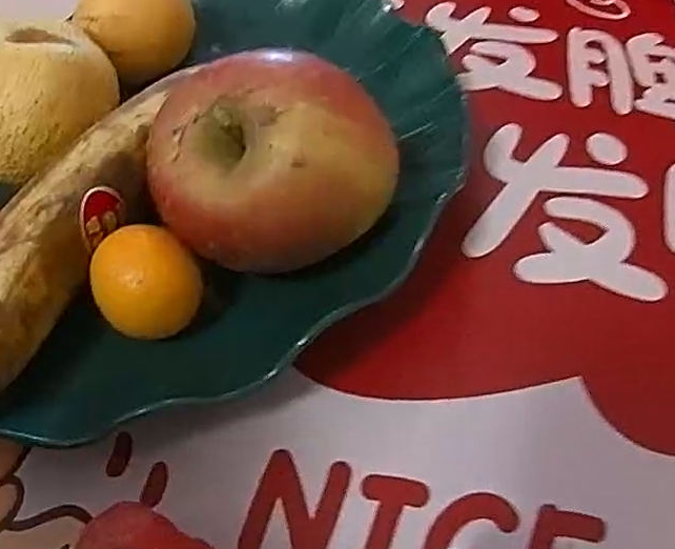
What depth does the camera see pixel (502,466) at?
~158 mm
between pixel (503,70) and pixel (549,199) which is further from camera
pixel (503,70)
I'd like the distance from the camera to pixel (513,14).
~291 mm
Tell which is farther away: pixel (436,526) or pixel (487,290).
pixel (487,290)
